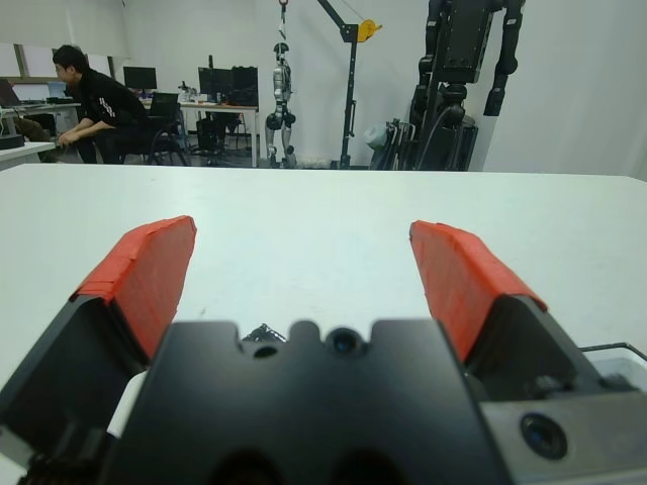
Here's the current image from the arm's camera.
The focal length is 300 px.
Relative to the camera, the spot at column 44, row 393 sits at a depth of 5.7 cm.
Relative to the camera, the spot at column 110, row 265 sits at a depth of 8.0 cm.
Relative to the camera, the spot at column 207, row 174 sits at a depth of 64.2 cm.
